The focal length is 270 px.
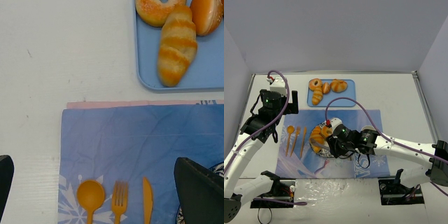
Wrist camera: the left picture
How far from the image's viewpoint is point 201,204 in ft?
0.35

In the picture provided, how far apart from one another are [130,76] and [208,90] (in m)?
0.13

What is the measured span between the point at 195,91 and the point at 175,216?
0.20 meters

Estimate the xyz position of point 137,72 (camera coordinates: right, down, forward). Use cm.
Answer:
(4.1, -6.4, 45.3)

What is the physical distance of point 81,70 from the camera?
46.5 centimetres

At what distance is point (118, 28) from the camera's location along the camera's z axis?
49.0cm

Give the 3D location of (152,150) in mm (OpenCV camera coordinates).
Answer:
(61, 59, 413)

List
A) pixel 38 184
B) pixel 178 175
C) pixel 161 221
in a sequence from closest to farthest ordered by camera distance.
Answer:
1. pixel 178 175
2. pixel 161 221
3. pixel 38 184

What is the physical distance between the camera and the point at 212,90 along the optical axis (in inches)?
17.56

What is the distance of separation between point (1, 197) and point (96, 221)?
0.904ft

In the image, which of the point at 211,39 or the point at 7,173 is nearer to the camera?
the point at 7,173

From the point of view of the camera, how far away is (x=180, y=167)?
0.453 feet

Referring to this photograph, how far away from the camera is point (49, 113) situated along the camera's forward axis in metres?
0.44

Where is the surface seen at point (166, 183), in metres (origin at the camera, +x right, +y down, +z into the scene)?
(0.079, 0.105, 0.395)

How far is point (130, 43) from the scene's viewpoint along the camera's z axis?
18.84 inches

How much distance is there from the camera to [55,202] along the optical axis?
0.39m

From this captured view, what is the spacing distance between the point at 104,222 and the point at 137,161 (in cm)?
9.9

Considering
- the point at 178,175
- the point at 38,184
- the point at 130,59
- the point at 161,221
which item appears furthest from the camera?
the point at 130,59

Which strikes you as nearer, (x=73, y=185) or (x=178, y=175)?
(x=178, y=175)

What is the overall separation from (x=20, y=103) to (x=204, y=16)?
12.85 inches

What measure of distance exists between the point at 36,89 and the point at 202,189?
391 millimetres

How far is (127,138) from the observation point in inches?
16.57

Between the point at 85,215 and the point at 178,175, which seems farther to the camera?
the point at 85,215
